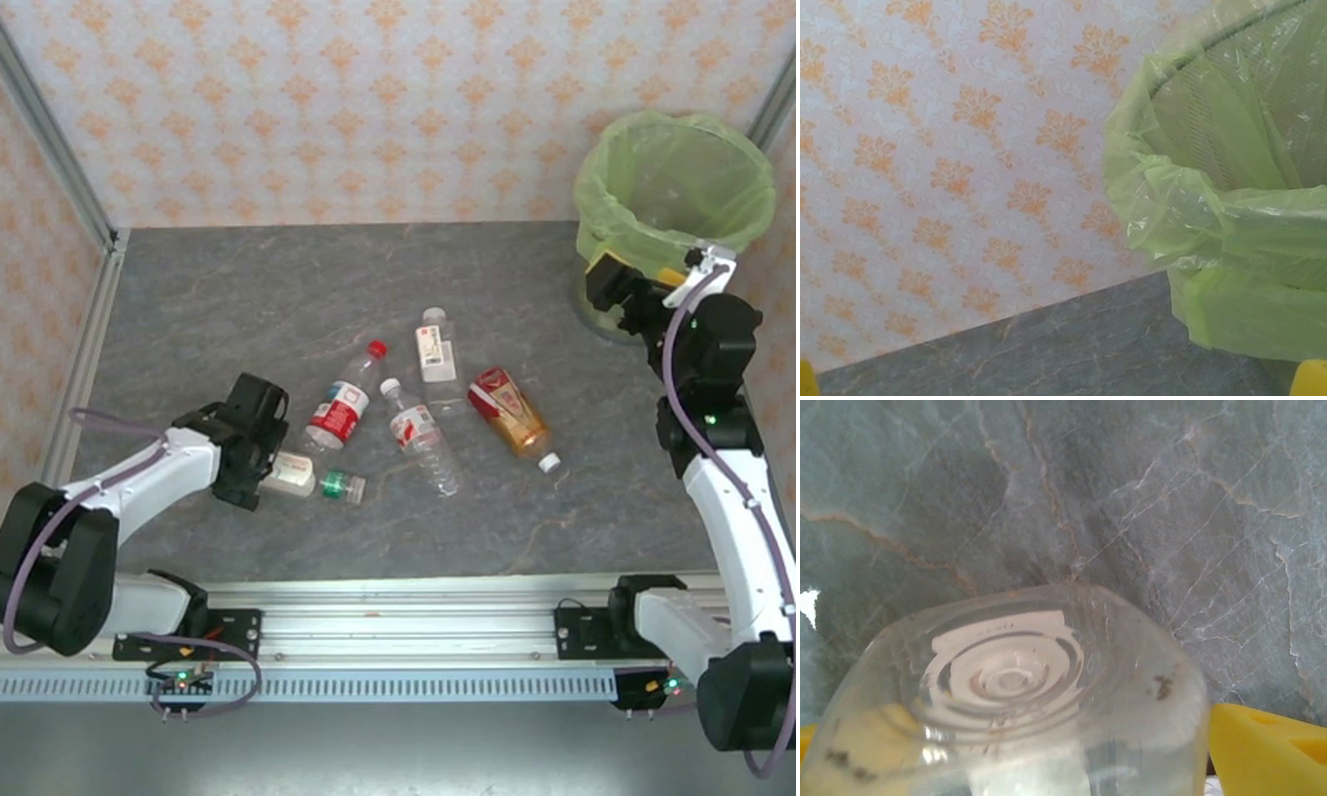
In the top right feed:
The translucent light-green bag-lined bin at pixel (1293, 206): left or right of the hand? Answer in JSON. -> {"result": "right"}
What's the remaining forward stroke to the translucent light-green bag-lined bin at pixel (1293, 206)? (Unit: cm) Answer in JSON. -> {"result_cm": 9.2}
